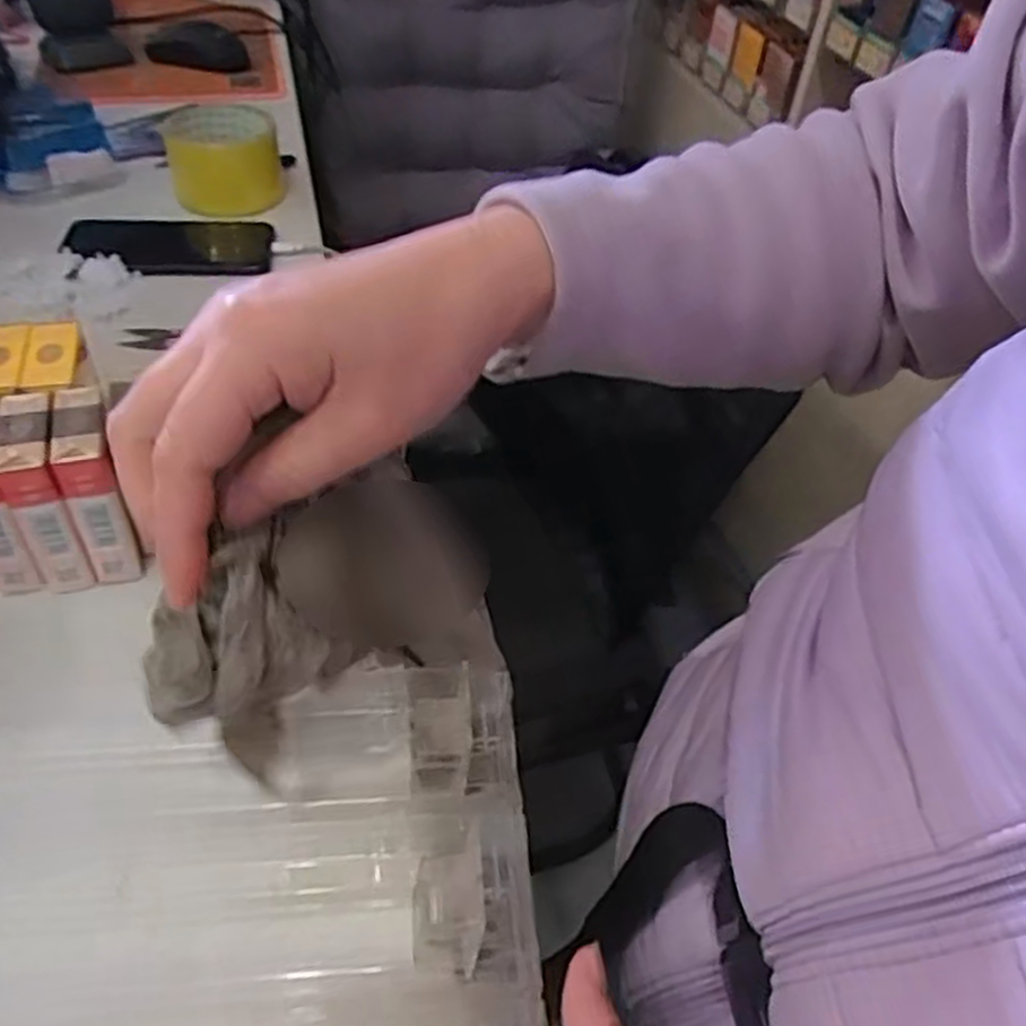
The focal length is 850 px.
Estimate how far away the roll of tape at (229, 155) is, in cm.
70.0
